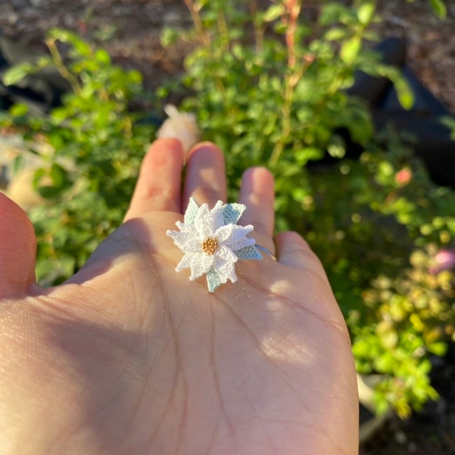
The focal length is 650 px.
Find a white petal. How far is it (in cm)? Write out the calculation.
Position in the image: (232, 233)
Endpoints: (214, 236), (253, 228)
Apparent size = sqrt((253 - 214)**2 + (236 - 228)**2) = 40 px
Actual size ~ 1.3 cm
Depth = focal length * actual size / apparent size = 650 * 1.3 / 40 = 21.1 cm
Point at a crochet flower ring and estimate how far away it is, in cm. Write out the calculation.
Position in the image: (213, 242)
Endpoints: (192, 198), (224, 282)
Apparent size = sqrt((224 - 192)**2 + (282 - 198)**2) = 90 px
Actual size ~ 2.9 cm
Depth = focal length * actual size / apparent size = 650 * 2.9 / 90 = 20.9 cm
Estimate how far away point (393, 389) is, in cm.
28.5
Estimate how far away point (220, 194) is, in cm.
24.3
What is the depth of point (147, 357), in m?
0.190
